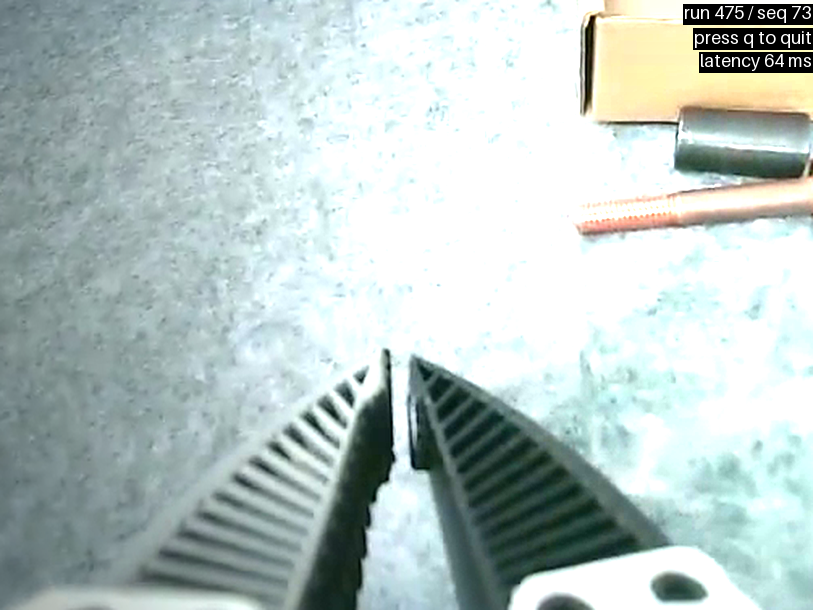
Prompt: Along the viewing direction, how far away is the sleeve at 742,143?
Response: 8.1 in

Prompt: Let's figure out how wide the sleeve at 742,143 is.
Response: 0.7 in

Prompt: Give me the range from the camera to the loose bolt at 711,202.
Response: 7.9 in

